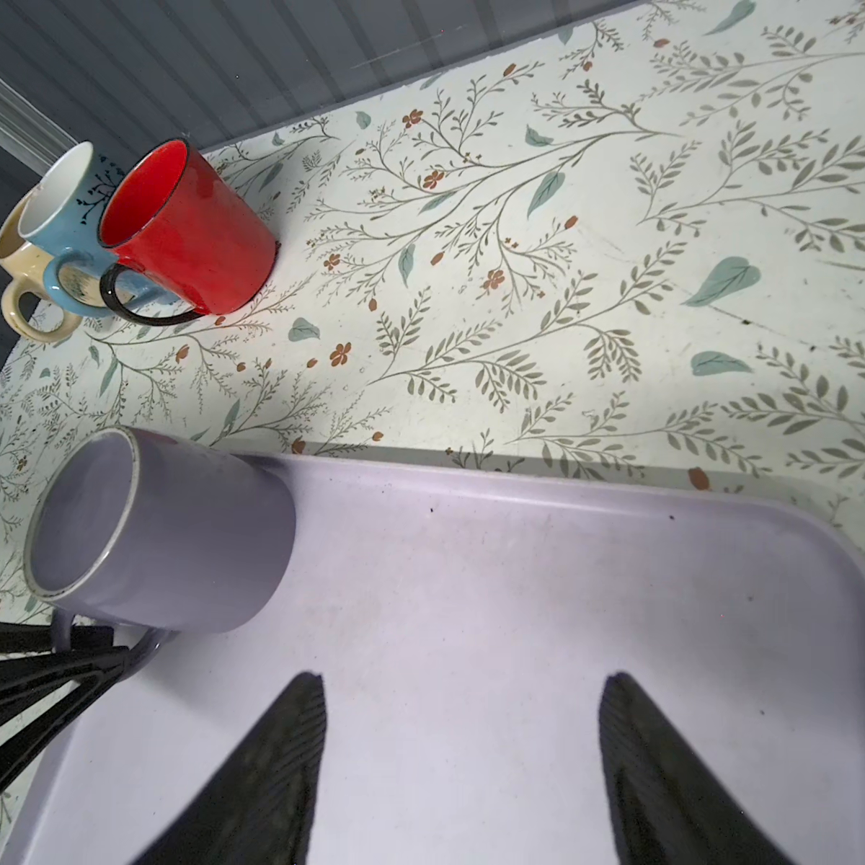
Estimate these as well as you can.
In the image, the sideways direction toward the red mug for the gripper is left.
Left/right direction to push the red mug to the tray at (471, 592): right.
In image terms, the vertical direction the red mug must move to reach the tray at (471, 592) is down.
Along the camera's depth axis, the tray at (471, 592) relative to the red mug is closer.
